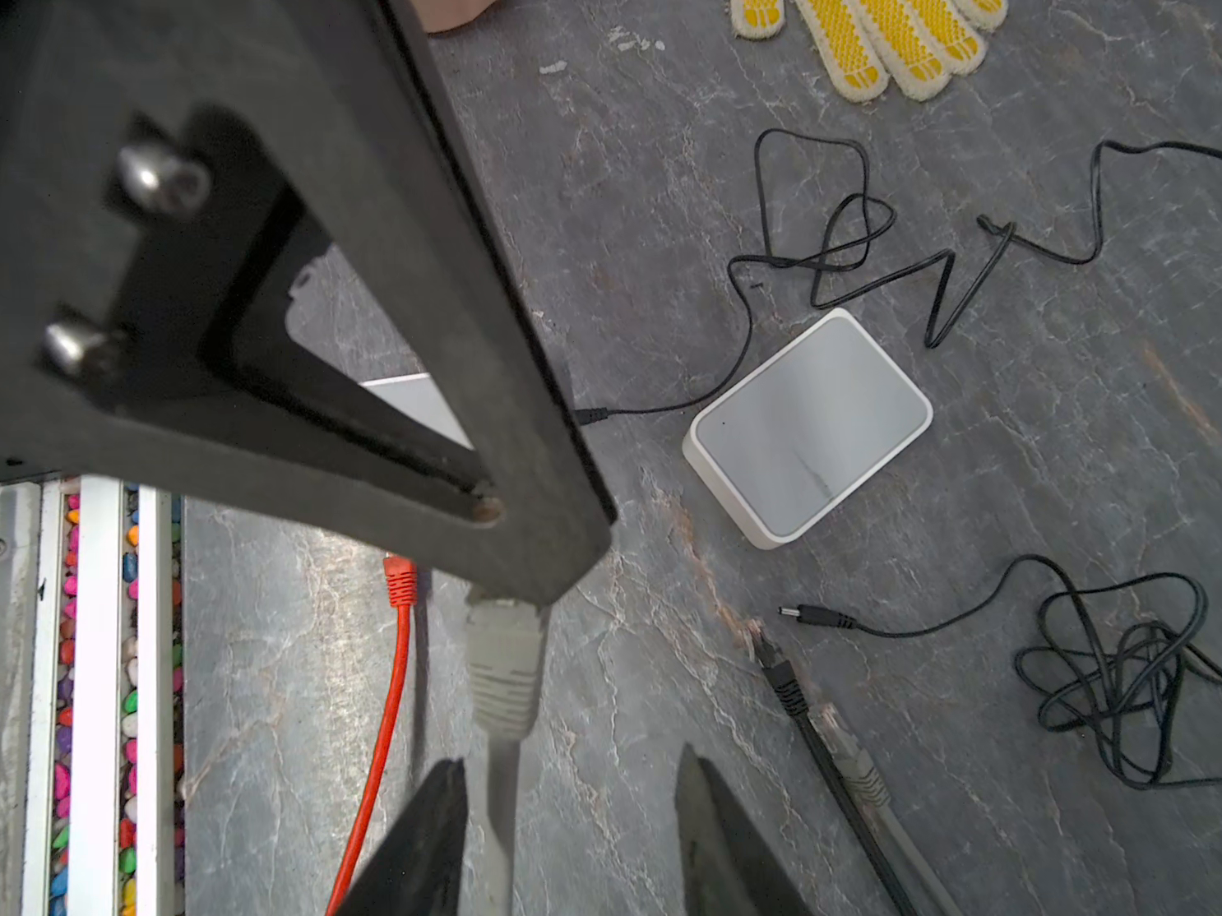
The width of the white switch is 7.0cm.
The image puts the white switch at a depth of 26.2cm.
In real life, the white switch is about 10.9cm long.
